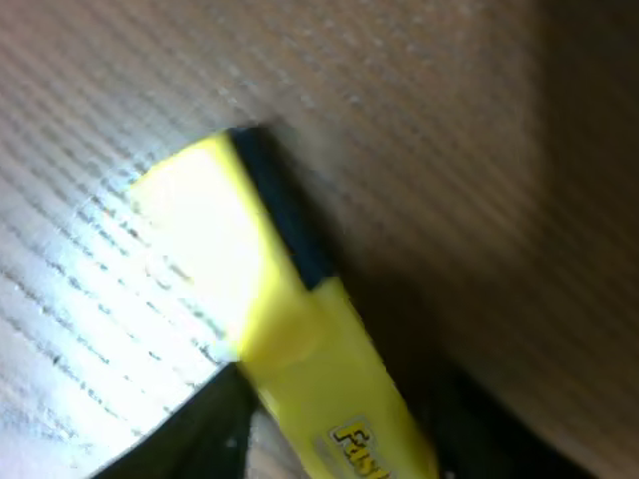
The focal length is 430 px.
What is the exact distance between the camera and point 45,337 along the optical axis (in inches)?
3.96

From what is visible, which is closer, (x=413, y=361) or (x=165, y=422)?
(x=165, y=422)

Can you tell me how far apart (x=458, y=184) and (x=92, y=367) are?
0.09 meters

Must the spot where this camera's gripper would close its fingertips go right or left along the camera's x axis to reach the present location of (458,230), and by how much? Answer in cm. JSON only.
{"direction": "right", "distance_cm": 2.5}

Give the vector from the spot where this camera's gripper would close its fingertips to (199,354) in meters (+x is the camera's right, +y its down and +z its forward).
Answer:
(-0.031, -0.008, 0.004)

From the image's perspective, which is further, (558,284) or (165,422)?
(558,284)

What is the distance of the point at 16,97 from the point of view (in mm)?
90

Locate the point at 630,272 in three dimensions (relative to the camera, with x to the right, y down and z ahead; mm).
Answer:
(67, 7, 89)

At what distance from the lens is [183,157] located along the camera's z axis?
7.9 centimetres

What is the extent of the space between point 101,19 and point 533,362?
0.12 meters

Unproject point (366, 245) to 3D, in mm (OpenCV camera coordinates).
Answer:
(10, 1, 92)

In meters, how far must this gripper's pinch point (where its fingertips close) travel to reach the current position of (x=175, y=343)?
0.04

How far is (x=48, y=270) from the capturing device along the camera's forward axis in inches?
3.83

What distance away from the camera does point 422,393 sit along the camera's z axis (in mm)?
98

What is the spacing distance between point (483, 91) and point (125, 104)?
0.07m

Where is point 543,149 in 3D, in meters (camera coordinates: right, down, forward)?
(0.046, -0.018, 0.086)

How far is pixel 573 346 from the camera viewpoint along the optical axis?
0.09 m

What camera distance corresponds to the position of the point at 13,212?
0.312 feet

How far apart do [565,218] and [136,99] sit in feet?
0.30

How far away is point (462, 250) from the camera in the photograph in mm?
91

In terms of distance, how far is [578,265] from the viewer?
3.54 inches

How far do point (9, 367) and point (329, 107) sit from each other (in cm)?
9.4

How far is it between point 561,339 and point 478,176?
0.136 feet
